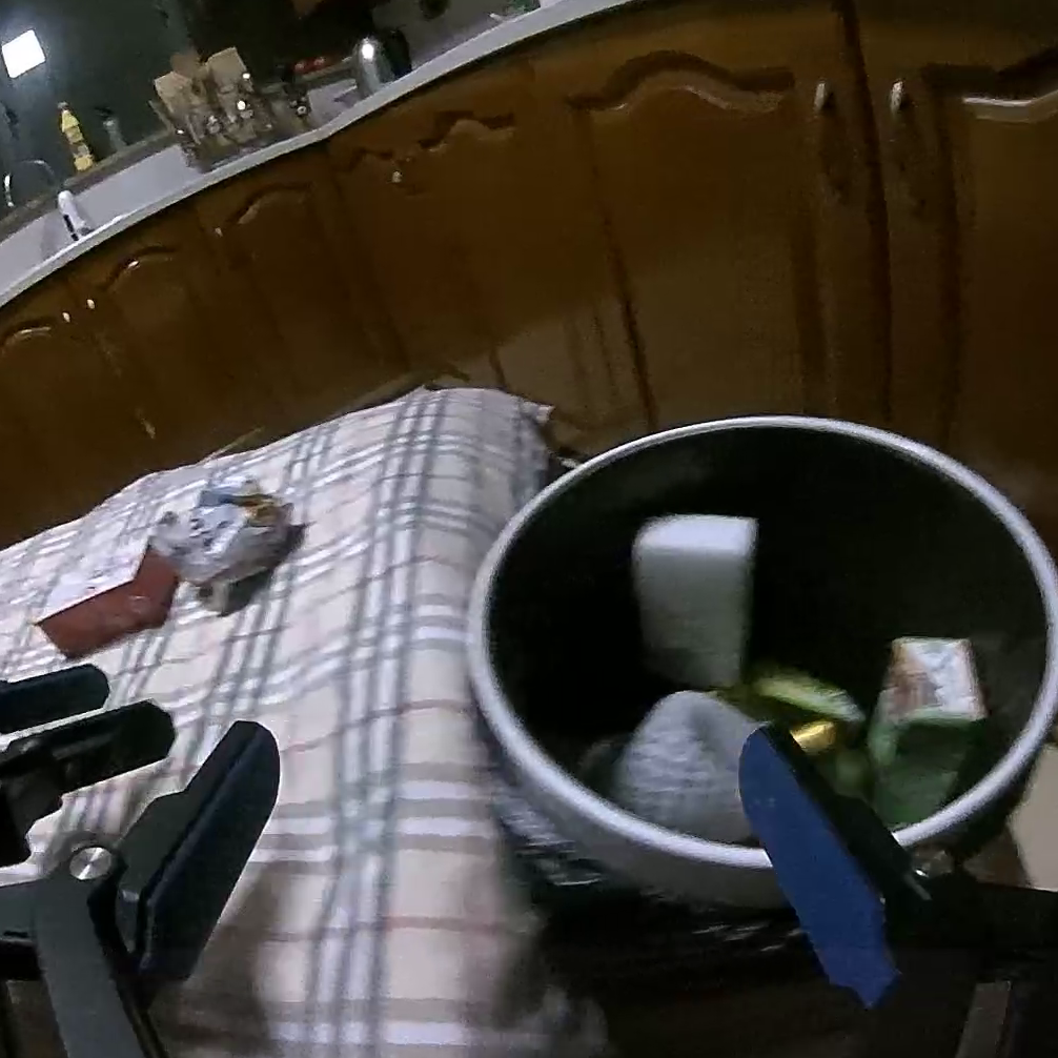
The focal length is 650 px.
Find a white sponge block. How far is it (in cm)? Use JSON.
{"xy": [696, 593], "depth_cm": 24.2}
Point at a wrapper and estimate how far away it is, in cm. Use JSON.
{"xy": [223, 541], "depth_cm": 28.2}
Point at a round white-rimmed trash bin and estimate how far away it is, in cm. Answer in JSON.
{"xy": [1028, 725], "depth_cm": 13.1}
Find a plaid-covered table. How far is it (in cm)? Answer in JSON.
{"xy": [365, 735], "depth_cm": 20.5}
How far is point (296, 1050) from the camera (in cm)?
12.5
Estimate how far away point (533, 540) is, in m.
0.236
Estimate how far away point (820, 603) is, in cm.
25.0
